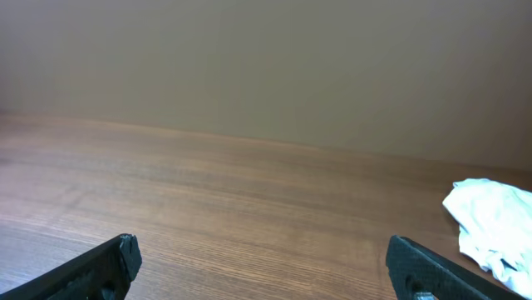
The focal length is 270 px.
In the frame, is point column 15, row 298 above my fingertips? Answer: No.
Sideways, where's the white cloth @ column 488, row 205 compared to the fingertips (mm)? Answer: Around 309 millimeters to the right.
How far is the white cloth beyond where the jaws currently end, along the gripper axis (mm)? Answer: Roughly 234 millimeters.
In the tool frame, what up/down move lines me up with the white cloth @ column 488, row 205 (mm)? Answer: The gripper should go 153 millimeters down.
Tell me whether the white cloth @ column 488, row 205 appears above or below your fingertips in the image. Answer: In the image, the white cloth @ column 488, row 205 is above the fingertips.
